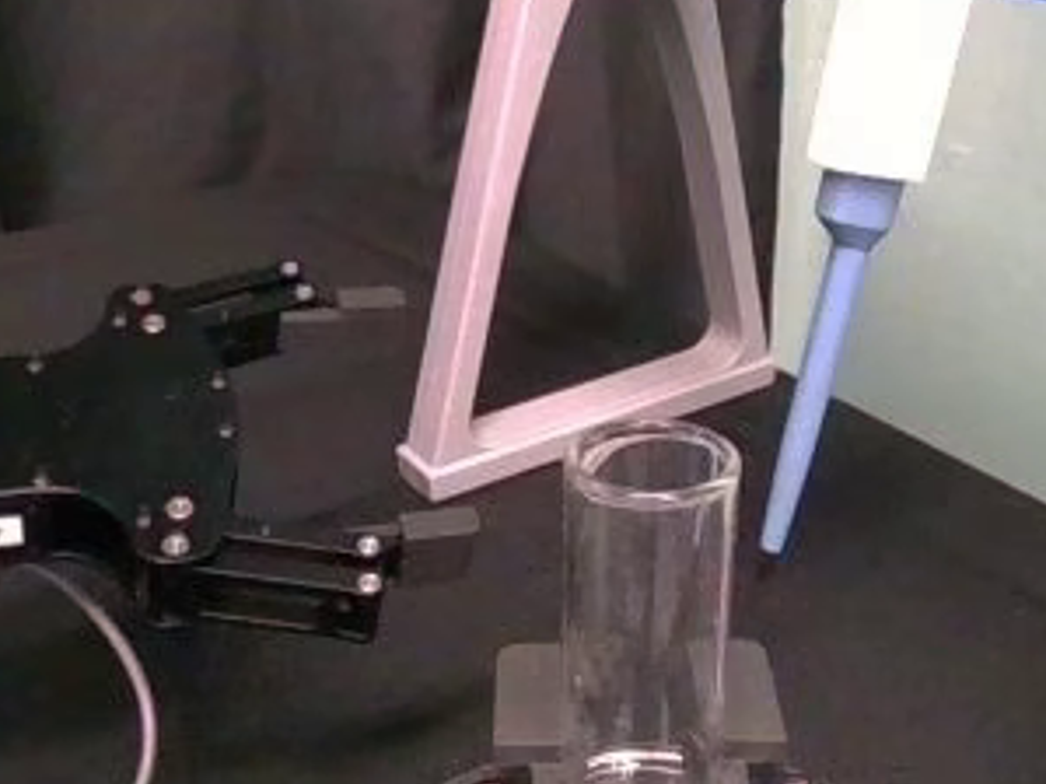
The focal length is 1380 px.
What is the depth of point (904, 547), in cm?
47.2
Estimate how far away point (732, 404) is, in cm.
58.1
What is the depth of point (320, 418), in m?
0.548
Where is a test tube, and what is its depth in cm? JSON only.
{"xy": [641, 708], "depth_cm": 14.1}
